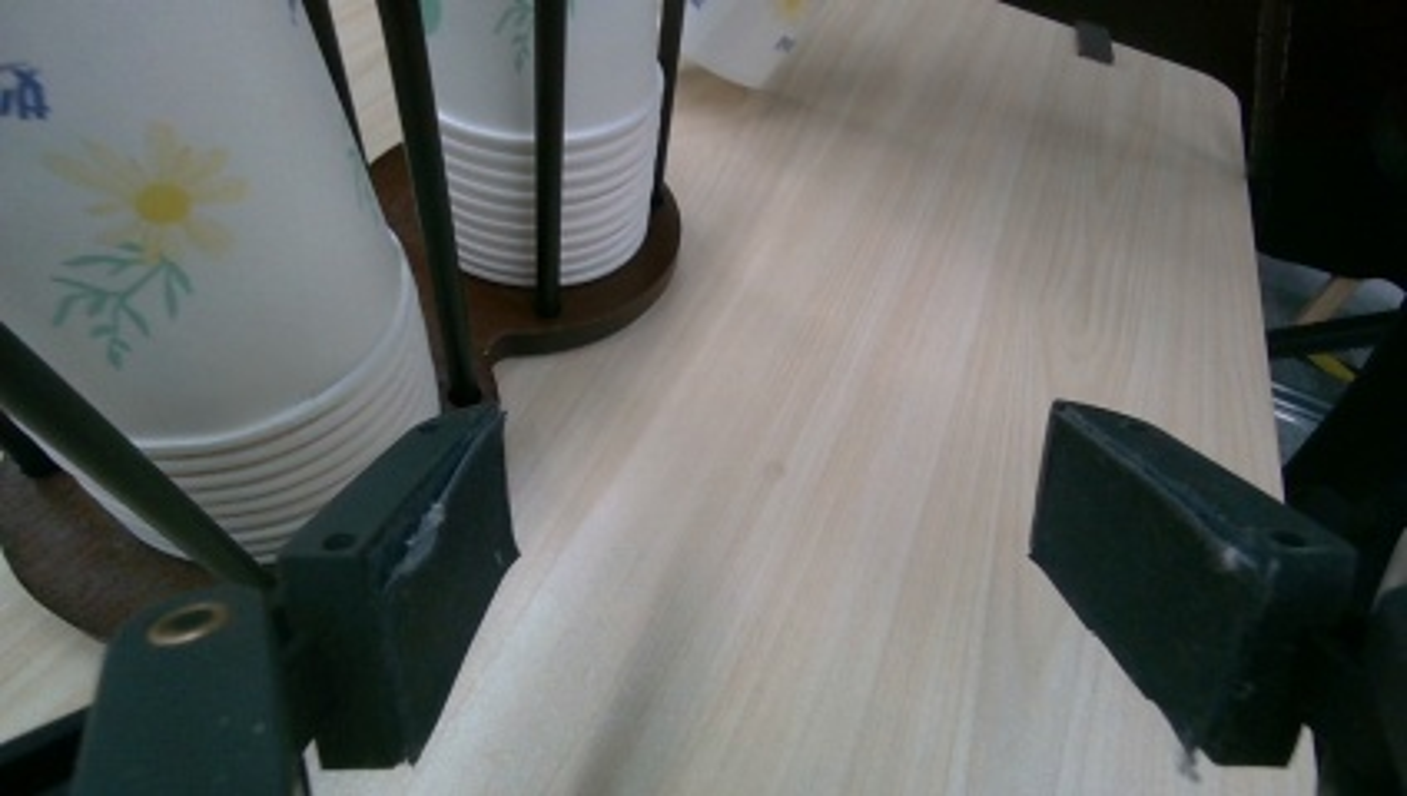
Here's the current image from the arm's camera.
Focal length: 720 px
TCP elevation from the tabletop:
77 mm.
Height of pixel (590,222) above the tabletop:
35 mm.
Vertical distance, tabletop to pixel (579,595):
0 mm.
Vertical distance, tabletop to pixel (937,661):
0 mm.
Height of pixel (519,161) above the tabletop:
56 mm.
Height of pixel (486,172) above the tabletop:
51 mm.
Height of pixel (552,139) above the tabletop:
71 mm.
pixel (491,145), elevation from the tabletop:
60 mm.
